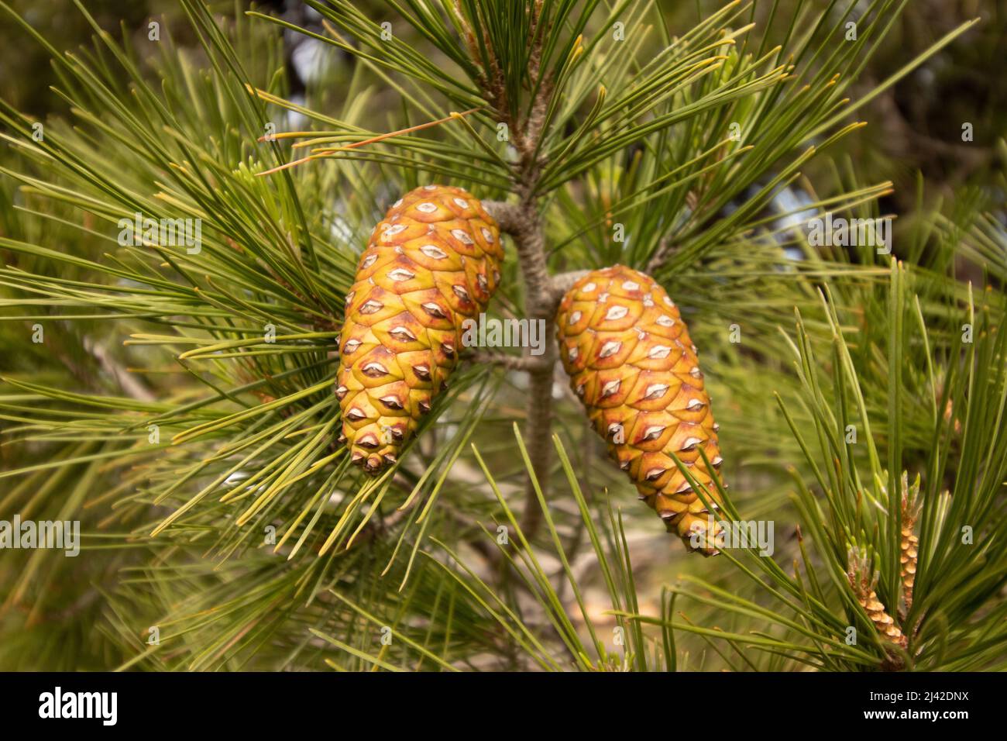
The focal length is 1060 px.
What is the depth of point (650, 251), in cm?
40.8
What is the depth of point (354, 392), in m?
0.292
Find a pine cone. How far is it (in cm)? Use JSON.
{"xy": [643, 391], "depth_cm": 31.0}
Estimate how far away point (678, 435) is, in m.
0.306
